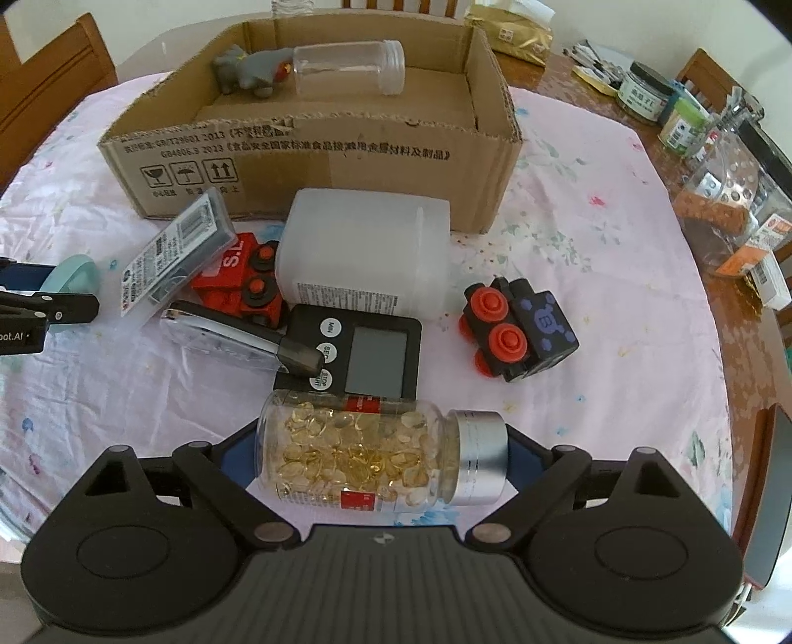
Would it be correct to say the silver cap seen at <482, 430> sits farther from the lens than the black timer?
no
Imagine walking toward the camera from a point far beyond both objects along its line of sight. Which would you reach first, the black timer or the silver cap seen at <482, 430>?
the black timer
